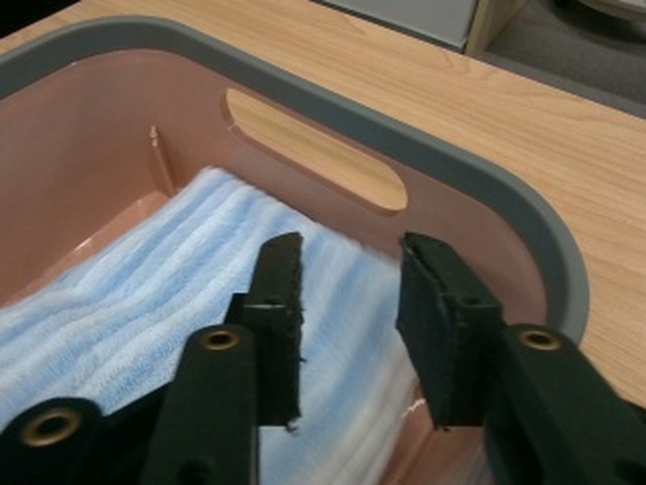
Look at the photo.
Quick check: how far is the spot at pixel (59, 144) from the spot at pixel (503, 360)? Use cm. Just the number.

18

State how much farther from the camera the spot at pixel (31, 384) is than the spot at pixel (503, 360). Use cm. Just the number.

5

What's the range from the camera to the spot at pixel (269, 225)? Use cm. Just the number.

17

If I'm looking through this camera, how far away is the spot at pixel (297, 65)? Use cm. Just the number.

30

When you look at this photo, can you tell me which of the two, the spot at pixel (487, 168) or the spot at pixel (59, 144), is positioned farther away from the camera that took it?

spot at pixel (59, 144)

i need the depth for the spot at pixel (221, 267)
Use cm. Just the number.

17

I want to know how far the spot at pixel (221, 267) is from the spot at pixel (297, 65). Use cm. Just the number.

19

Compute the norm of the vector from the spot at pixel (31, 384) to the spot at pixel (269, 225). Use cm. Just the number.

9

